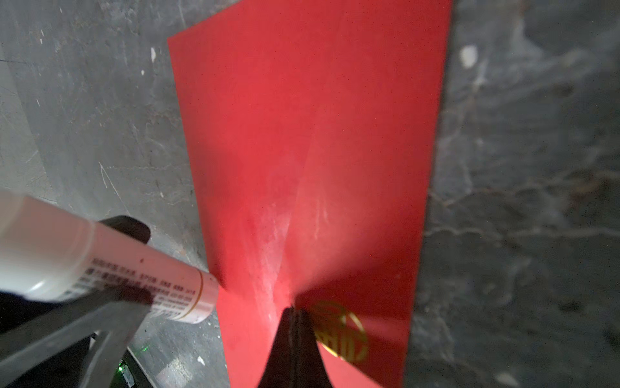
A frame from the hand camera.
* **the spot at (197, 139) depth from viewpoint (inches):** 4.2
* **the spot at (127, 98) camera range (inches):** 5.5
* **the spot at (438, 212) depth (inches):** 2.2
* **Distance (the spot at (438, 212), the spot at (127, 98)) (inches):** 7.1
